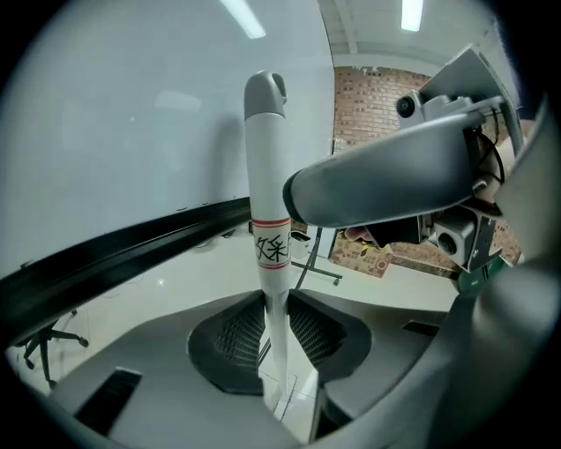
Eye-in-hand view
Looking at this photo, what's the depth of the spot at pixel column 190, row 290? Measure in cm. 86.4
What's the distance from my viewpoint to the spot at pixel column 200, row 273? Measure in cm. 104.6
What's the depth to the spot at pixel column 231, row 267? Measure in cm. 118.8
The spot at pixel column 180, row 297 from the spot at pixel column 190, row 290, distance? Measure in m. 0.100
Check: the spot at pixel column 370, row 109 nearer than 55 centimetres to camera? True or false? False.
